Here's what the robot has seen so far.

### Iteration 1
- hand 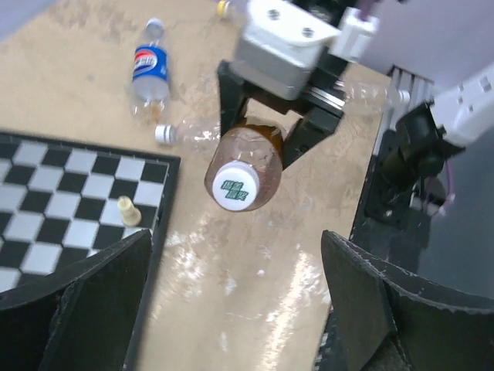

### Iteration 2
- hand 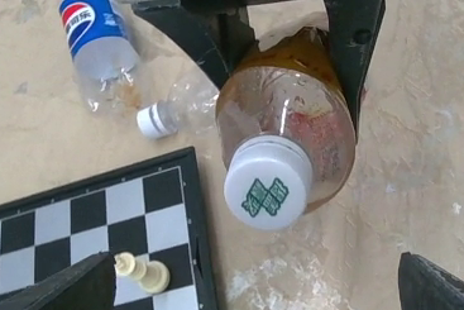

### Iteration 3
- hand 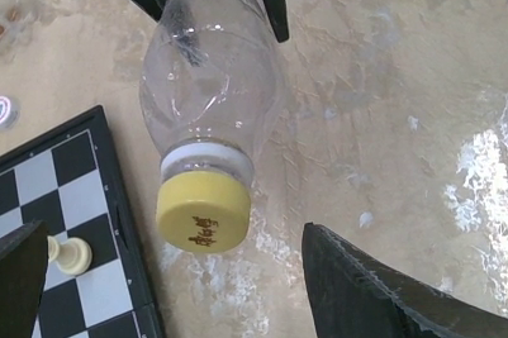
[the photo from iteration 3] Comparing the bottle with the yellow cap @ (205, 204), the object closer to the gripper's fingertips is the yellow cap.
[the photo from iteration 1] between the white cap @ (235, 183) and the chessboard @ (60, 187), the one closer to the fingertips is the white cap.
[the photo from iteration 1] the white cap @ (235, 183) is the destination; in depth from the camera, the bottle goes closer
